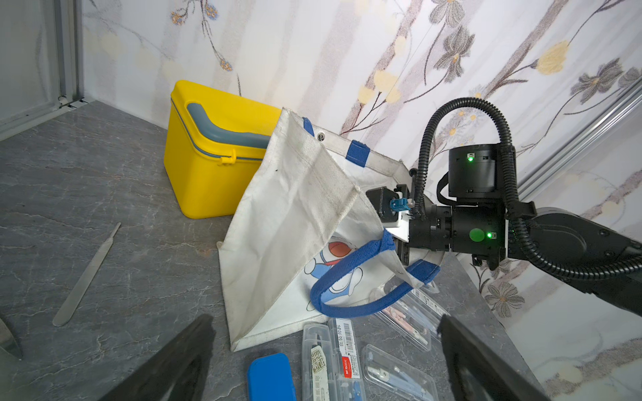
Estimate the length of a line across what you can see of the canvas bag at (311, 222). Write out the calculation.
Actual size ≈ 24.9 cm
Edges: (281, 114), (337, 316)
Apparent size = sqrt((337 - 281)^2 + (316 - 114)^2) = 210 px
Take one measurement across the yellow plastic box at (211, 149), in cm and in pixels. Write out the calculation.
Actual size ≈ 20.1 cm
Edges: (191, 218), (228, 93)
Apparent size = sqrt((228 - 191)^2 + (218 - 93)^2) = 130 px
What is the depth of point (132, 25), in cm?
40.6
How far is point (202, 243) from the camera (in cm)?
33.5
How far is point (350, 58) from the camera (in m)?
0.490
